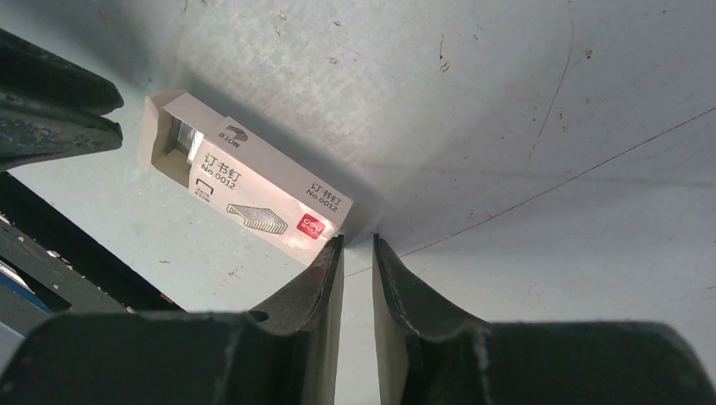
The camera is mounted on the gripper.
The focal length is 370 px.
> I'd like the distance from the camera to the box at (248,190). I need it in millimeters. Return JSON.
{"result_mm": 124}
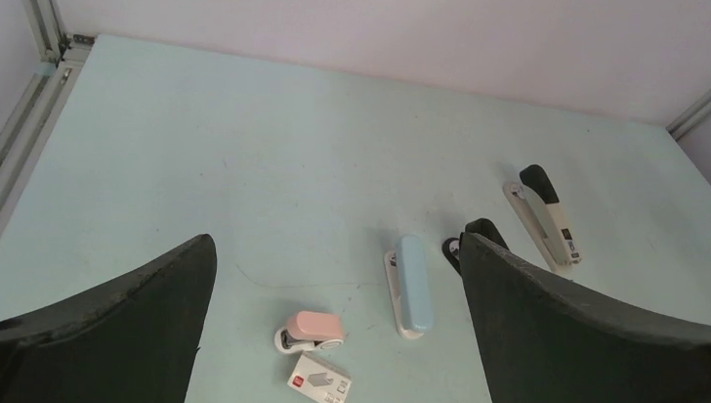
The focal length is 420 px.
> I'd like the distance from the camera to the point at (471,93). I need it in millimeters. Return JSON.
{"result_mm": 783}
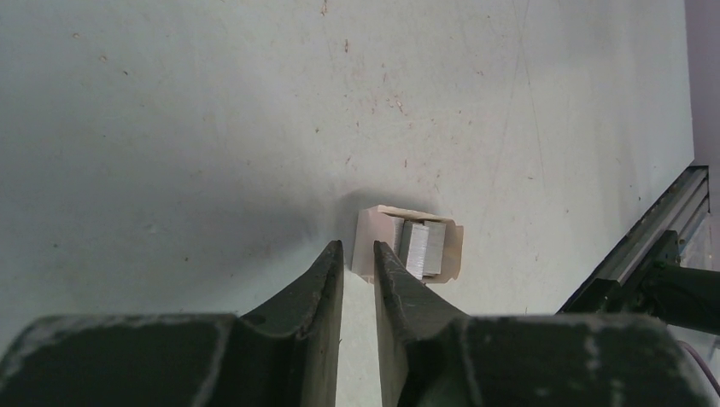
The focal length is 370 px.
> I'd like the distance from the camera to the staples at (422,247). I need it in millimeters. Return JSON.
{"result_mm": 179}
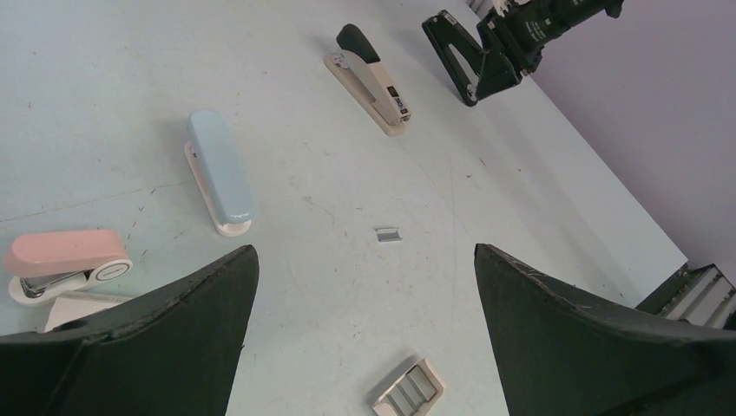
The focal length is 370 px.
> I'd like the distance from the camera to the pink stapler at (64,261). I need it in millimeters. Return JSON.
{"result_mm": 225}
